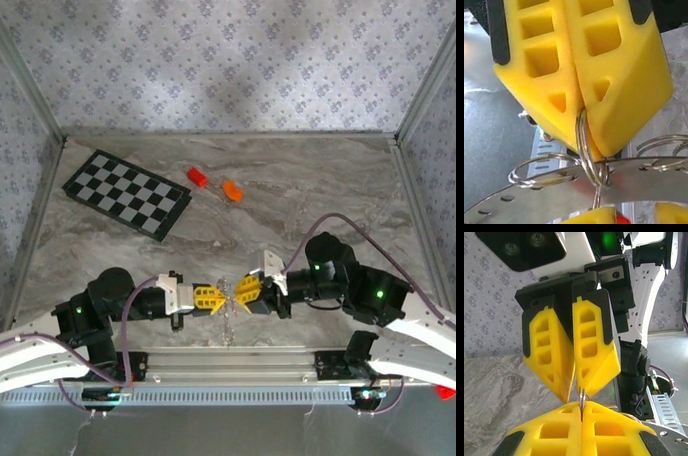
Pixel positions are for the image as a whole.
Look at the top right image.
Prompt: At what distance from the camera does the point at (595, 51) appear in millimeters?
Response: 108mm.

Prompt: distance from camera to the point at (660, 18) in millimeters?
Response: 158mm.

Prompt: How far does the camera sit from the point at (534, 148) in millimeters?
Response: 490mm.

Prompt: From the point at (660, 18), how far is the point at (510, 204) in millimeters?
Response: 101mm.

